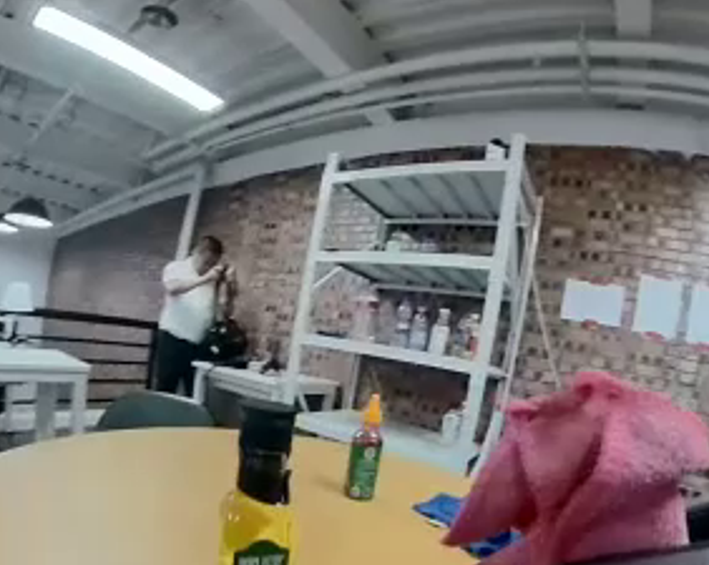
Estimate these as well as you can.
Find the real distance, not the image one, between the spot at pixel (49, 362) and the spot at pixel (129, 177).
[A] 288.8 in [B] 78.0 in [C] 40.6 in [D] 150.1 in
[D] 150.1 in

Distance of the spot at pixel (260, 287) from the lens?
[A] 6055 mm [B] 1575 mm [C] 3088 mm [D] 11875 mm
[C] 3088 mm

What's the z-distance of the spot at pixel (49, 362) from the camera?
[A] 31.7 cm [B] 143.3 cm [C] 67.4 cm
[B] 143.3 cm

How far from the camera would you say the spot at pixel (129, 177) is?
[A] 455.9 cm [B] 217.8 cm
[A] 455.9 cm

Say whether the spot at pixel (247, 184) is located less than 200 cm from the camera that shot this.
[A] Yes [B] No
[B] No

